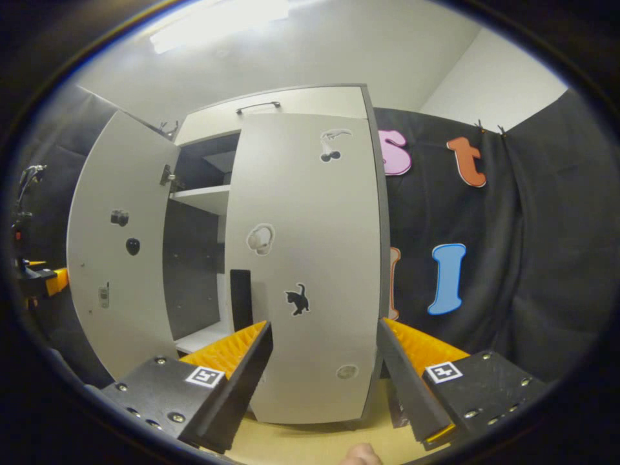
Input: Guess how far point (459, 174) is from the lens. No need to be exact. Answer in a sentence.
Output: The camera is 61 cm from point (459, 174).
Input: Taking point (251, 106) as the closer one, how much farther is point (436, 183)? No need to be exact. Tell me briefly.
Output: By about 24 cm.
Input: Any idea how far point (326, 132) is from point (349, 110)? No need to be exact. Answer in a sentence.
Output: That's roughly 11 cm.
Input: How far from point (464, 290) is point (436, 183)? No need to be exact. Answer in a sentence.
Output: They're about 47 cm apart.
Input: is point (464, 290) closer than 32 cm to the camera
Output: No.
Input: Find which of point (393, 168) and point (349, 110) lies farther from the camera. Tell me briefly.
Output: Looks like point (393, 168).
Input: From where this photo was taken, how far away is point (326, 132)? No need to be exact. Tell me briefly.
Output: Approximately 33 cm.
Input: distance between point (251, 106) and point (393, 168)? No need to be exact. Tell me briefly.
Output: Close to 52 cm.
